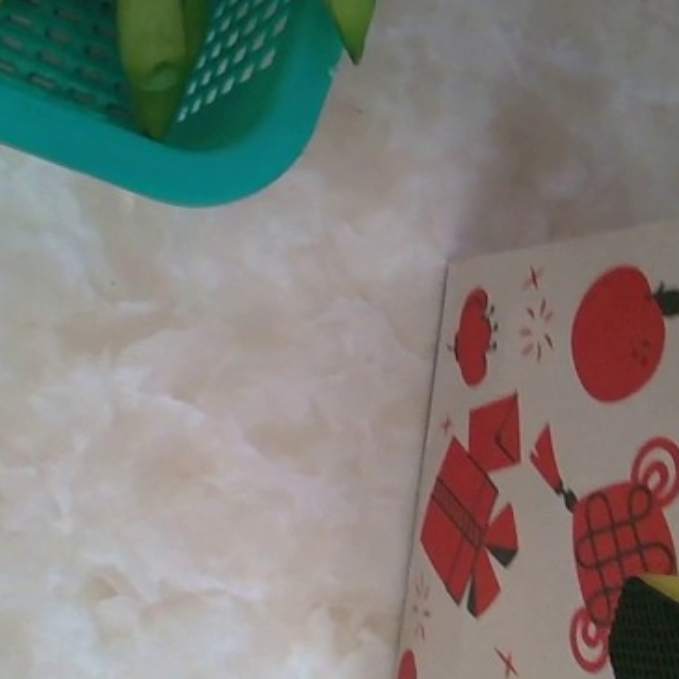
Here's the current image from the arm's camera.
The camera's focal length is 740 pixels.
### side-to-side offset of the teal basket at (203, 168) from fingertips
1.3 centimetres left.

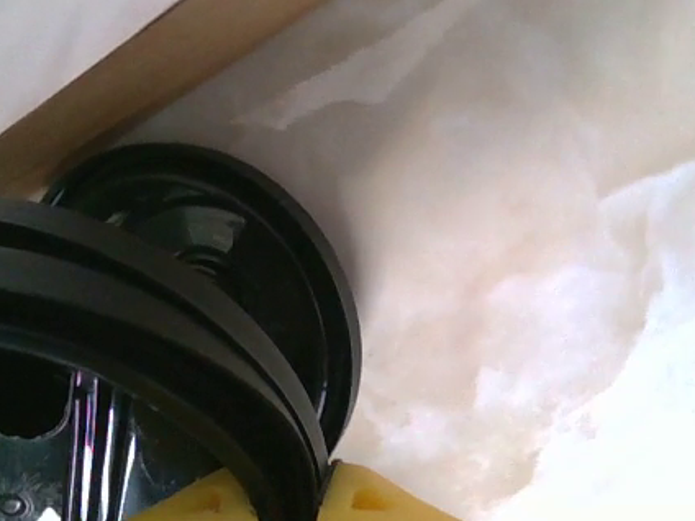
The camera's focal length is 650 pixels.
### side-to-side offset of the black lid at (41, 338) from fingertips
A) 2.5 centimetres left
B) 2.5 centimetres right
A

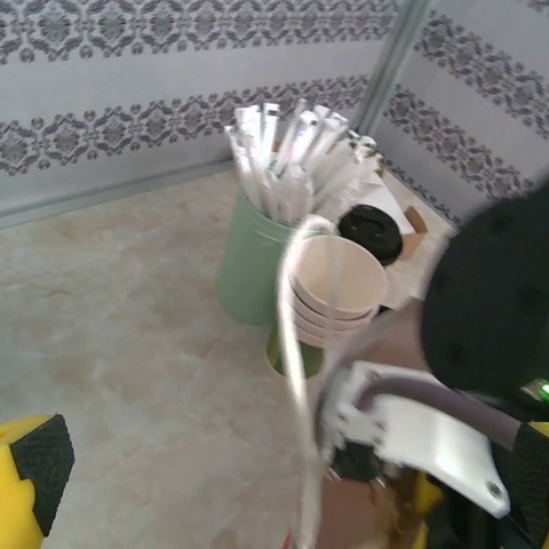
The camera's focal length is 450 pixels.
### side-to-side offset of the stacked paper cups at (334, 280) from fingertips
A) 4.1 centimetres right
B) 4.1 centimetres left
A

